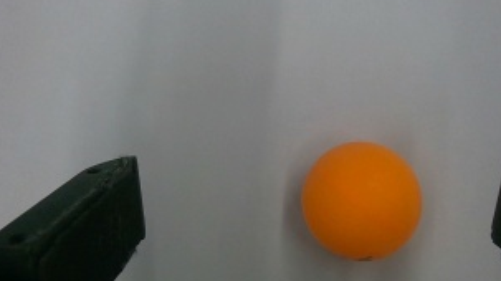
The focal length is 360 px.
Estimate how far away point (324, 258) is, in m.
0.148
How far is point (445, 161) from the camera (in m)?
0.144
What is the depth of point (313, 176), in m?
0.123
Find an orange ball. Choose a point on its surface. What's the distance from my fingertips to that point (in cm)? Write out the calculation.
Where the fingertips would meet: at (316, 169), depth: about 11.4 cm
Orange ball: at (359, 197), depth: about 11.2 cm
Forward = object depth - fingertip depth = 11.2 - 11.4 = -0.2 cm
Right of the fingertips: about 1.3 cm
Down from the fingertips: about 0.9 cm
Straight-line distance = sqrt(forward^2 + right^2 + down^2) = sqrt((-0.2)^2 + 1.3^2 + 0.9^2) = 1.6 cm
